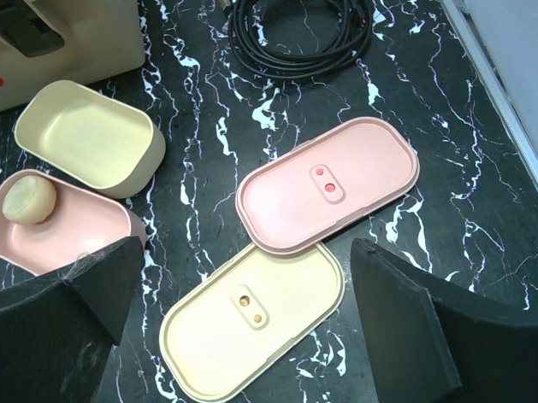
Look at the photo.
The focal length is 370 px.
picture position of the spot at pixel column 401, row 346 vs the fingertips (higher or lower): lower
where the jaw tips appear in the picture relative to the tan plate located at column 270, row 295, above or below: above
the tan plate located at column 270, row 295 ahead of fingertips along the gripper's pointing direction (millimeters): 78
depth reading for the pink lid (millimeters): 384
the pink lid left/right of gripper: right
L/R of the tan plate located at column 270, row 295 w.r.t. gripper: right
